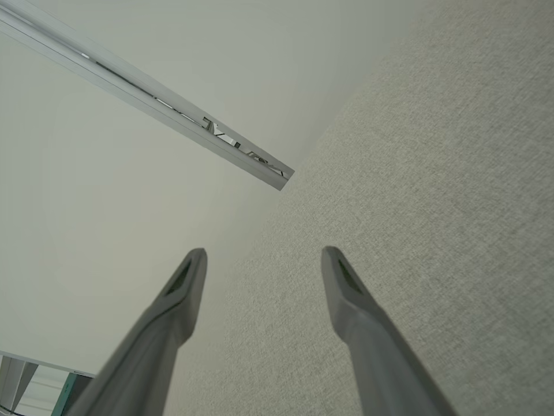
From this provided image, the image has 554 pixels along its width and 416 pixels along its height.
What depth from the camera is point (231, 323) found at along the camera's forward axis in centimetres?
33.5

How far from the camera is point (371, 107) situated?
1.083 feet

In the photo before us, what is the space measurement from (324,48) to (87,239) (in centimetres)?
76.4

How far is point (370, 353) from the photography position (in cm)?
6.7

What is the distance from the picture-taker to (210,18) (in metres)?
0.584

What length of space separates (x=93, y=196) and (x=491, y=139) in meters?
0.794

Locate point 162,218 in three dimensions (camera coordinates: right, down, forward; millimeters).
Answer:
(-312, 28, 753)

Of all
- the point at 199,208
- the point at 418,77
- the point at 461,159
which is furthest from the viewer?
the point at 199,208

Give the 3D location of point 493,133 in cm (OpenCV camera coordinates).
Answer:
(13.2, -4.6, 18.2)

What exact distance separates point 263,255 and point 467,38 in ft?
0.955

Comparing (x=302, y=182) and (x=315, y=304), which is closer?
(x=315, y=304)

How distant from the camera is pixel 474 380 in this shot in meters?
0.125

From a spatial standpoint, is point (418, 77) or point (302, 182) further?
point (302, 182)

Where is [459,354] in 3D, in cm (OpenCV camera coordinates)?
(8.8, 7.1, 13.5)

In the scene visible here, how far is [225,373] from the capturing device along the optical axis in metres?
0.288

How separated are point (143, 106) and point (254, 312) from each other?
0.548 m

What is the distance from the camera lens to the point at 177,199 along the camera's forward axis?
0.737 meters

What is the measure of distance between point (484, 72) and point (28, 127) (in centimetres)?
82.3

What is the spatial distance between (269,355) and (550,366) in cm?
19.2

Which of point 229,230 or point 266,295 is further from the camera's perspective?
point 229,230

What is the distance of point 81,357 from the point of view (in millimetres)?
920

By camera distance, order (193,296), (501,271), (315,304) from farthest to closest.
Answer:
1. (315,304)
2. (501,271)
3. (193,296)

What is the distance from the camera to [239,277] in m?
0.389
